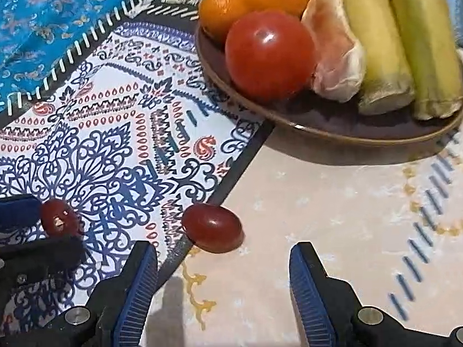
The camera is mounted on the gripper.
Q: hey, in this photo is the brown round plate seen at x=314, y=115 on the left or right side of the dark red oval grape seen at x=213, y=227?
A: Right.
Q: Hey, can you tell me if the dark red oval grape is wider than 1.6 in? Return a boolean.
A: False
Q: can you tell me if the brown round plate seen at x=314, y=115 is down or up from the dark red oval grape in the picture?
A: Up.
